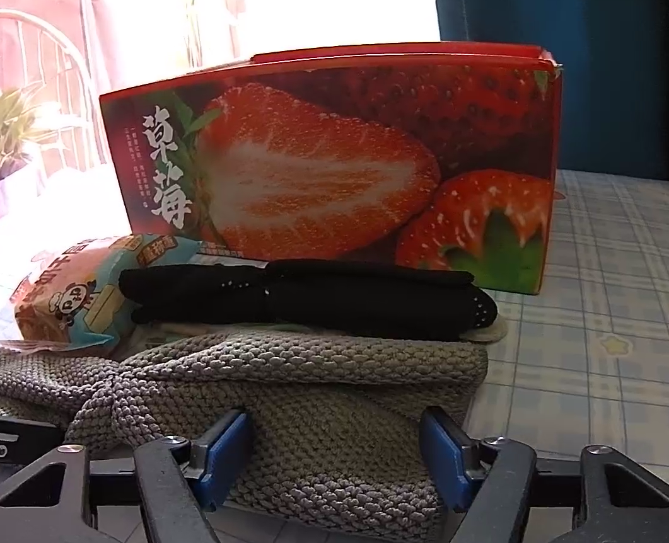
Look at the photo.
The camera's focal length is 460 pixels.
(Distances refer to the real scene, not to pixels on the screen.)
Prompt: I'd like to know the distance between the point at <45, 231> and the point at <362, 124>.
Response: About 38.4 centimetres apart.

Prompt: The point at <530, 281>: less than 10 centimetres from camera? Yes or no?
Response: No

Prompt: Is the point at <362, 124> nearer to the camera than the point at <395, 489>, or the other way round?
Response: The point at <395, 489>.

Prompt: In terms of distance from the camera, by what margin does the point at <371, 19> exceed the point at <45, 231>?
Response: Around 140.0 centimetres deeper.

Prompt: Tell me the distance from the viewpoint to the point at <617, 106>.
Response: Estimated at 42.6 centimetres.

